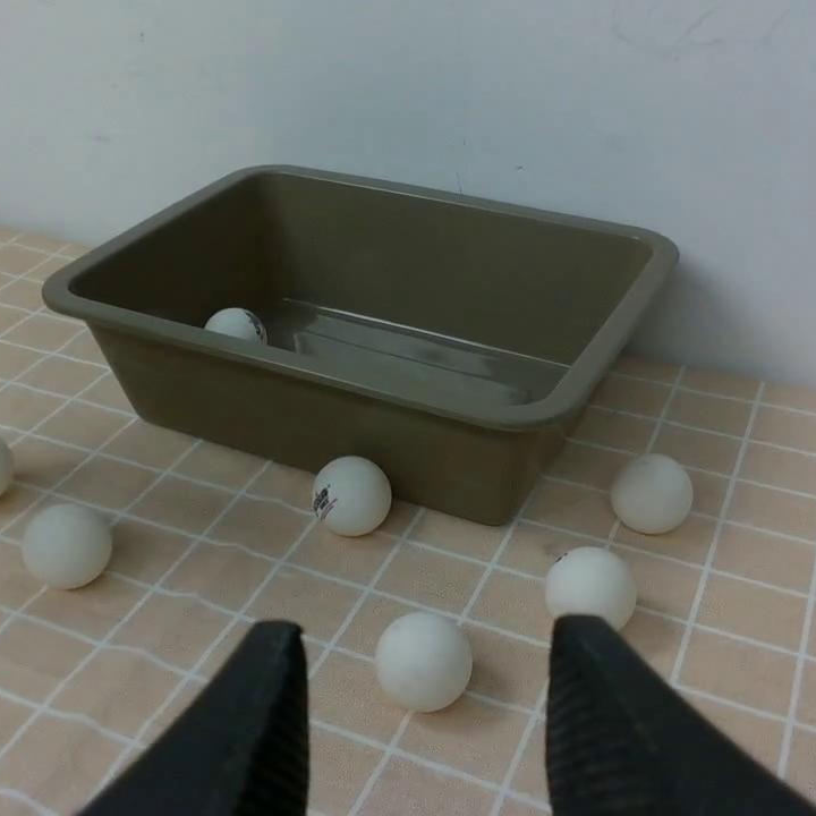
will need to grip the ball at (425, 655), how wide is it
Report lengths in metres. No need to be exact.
0.04 m
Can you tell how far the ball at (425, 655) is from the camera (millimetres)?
414 mm
